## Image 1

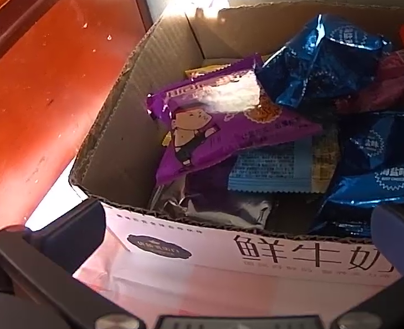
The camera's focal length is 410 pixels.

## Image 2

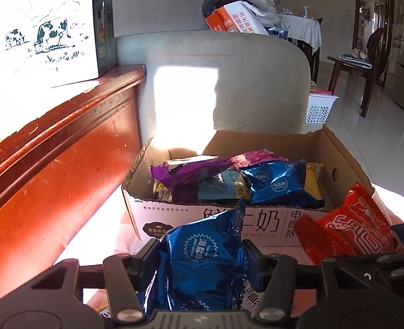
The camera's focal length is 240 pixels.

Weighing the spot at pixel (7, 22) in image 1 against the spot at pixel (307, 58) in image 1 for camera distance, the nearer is the spot at pixel (307, 58) in image 1.
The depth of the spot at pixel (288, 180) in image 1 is 231 millimeters.
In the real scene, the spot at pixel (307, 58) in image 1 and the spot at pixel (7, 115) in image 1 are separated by 206 millimeters, point to point.
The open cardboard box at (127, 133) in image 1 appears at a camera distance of 264 millimeters.
